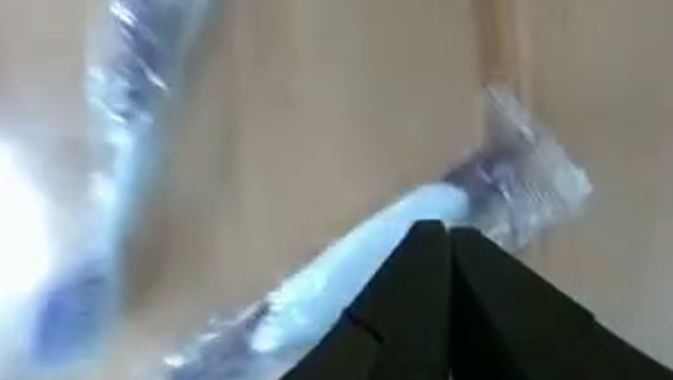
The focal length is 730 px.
Question: How far does the point at column 477, row 12 lie from the point of view of this shot? Roughly is fine.
Answer: ~12 cm

Question: Depth estimate for the point at column 269, row 358, please. Roughly is fine.
Answer: ~17 cm

Question: Could you check if the point at column 116, row 182 is closer to the camera than 30 cm? (Y/N)
Answer: Y

Question: Which is at less depth: the point at column 98, row 340 or the point at column 378, row 220?
Answer: the point at column 378, row 220

Question: Calculate the distance from the point at column 378, row 220 to the point at column 477, row 12. Roughly is fine.
Answer: ~5 cm

Question: The point at column 37, row 10 is how far from the point at column 98, row 340? Roughly is fine.
Answer: ~8 cm

